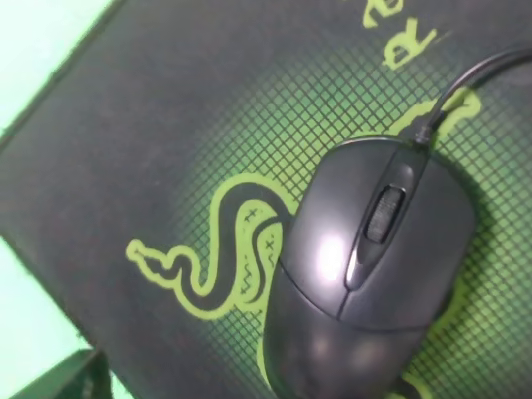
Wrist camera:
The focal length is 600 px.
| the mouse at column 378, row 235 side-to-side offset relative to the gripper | 0.016 metres to the right |
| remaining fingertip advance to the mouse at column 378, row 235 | 0.081 metres |
